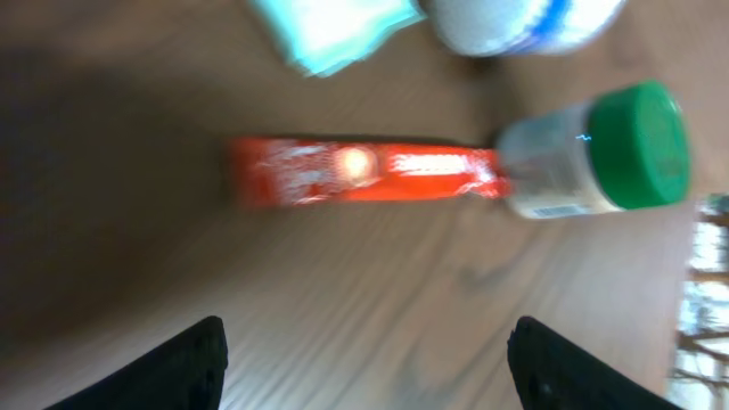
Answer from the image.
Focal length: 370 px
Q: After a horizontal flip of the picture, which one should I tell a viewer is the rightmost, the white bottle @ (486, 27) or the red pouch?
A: The red pouch.
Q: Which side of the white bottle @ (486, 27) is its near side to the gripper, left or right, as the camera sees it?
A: Left.
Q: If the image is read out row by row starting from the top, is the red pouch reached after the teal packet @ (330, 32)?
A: Yes.
